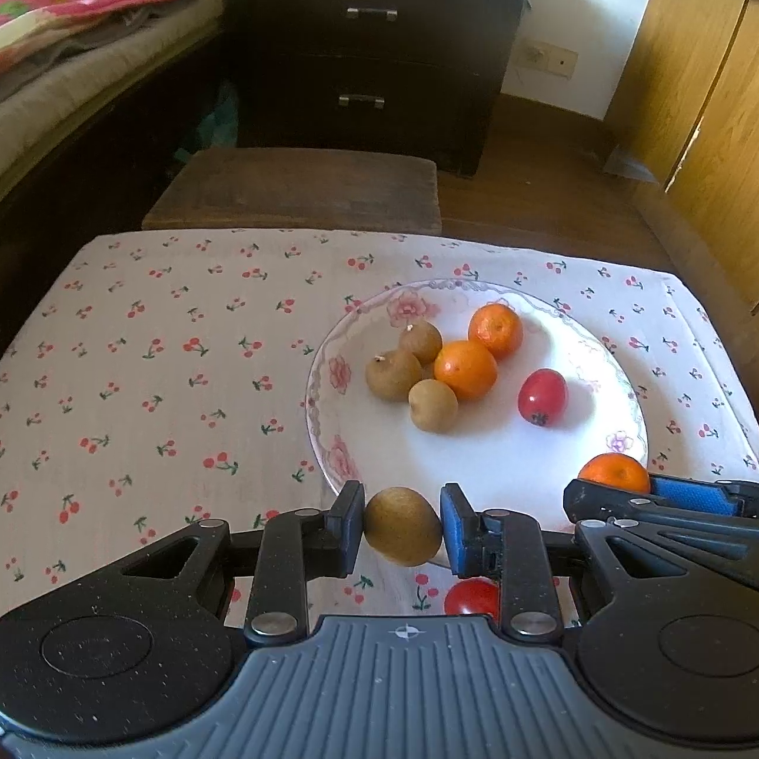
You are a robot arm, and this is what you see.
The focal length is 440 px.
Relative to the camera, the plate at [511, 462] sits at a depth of 23.4 cm.
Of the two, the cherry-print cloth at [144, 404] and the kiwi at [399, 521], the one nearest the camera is the kiwi.
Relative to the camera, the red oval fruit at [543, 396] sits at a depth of 23.5 cm.
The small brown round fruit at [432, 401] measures 2.5 cm across.
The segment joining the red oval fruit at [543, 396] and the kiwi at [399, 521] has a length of 13.1 cm.
